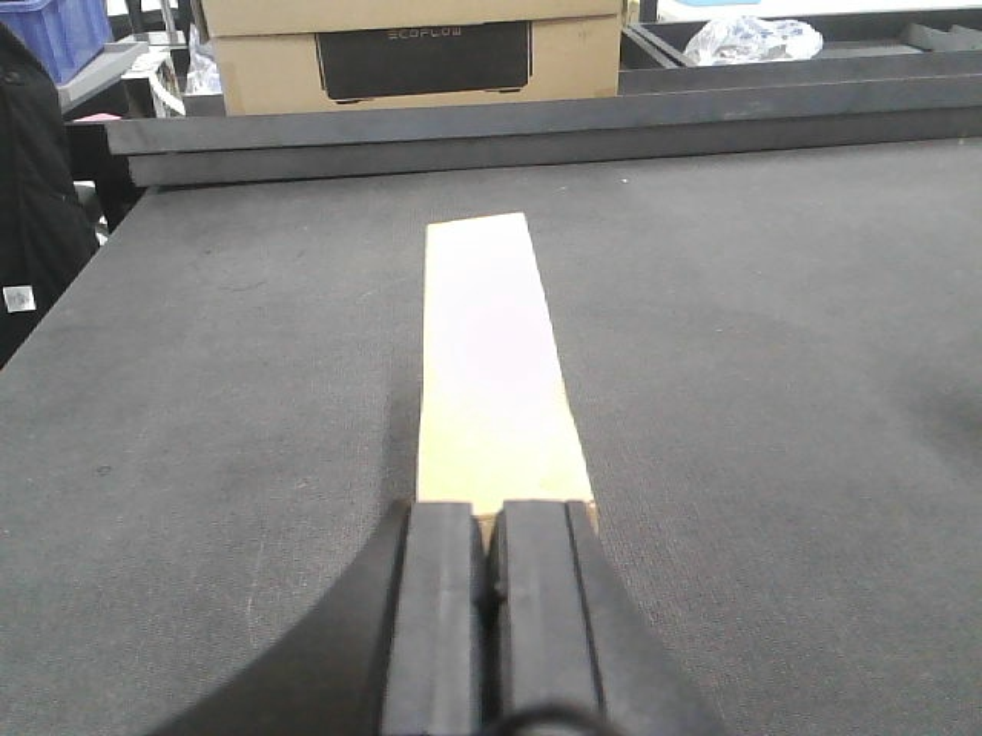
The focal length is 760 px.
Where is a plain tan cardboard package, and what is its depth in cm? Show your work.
Location: (264, 39)
Edge pixels: (218, 57), (617, 57)
Apparent size = 617 − 218 = 399 px
True size ≈ 45.1 cm
Depth = focal length × true size / apparent size = 760 × 45.1 / 399 = 85.9 cm
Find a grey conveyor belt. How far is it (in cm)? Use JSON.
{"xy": [769, 325], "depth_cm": 58.6}
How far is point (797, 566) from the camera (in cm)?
38.6
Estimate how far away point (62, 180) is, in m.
0.979
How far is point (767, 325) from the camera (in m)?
0.586
